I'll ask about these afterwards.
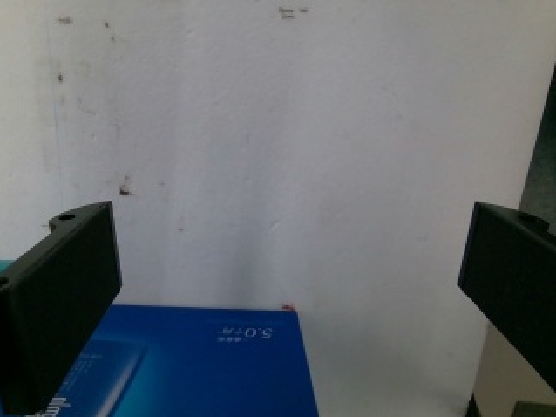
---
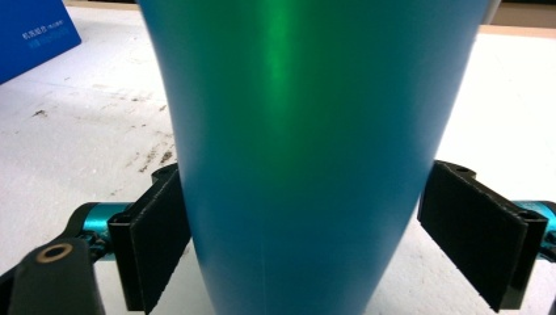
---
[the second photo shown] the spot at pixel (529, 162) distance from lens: 7 inches.
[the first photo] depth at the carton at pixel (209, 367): 8 inches.
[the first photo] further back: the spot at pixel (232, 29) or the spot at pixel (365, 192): The spot at pixel (365, 192).
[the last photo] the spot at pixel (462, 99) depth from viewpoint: 9 inches.
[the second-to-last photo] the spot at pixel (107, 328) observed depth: 9 inches.
